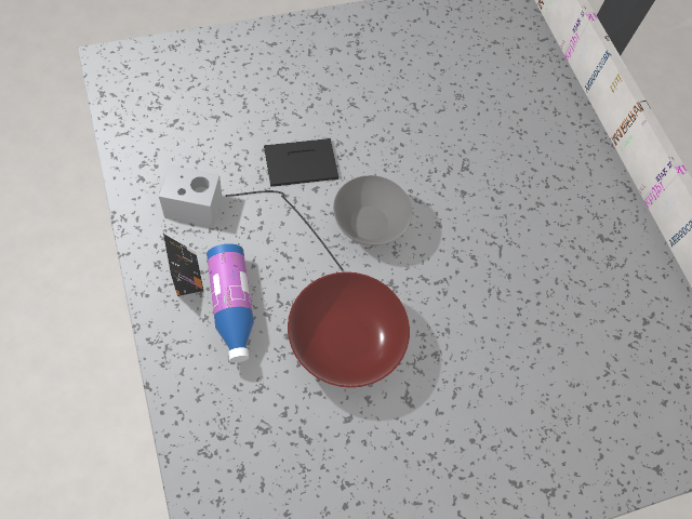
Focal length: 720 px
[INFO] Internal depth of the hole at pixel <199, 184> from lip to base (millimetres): 32
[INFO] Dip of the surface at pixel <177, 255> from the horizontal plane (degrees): 63
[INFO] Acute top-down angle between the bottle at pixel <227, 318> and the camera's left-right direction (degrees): 79
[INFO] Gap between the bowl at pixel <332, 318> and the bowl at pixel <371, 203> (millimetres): 55
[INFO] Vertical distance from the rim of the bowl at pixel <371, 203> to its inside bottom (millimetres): 48
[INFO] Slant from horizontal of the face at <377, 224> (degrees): 0
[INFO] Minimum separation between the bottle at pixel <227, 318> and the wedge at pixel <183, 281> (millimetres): 21
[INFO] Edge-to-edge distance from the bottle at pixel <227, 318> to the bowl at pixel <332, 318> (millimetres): 57
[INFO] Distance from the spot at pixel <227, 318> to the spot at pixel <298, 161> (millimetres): 345
